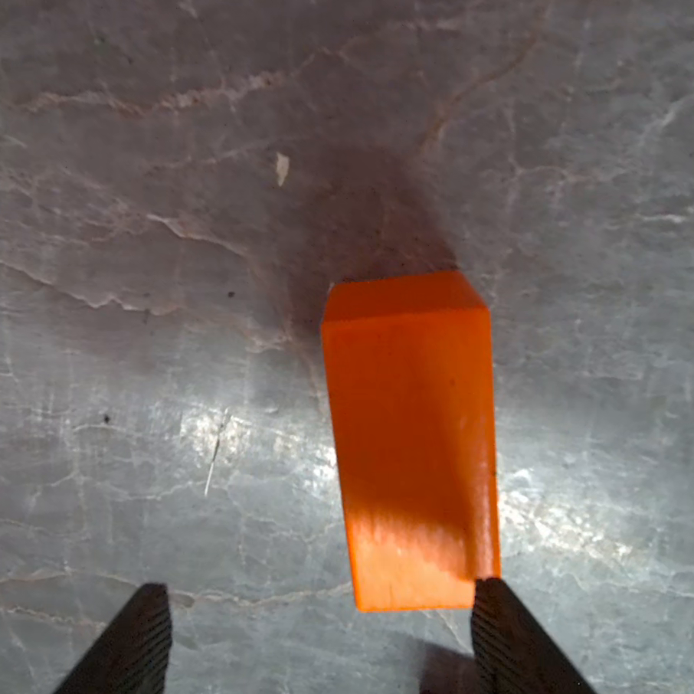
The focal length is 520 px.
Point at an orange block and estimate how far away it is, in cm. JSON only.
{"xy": [406, 329], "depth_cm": 9.1}
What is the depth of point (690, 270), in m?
0.112
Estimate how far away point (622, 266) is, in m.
0.113
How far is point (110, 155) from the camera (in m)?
0.116
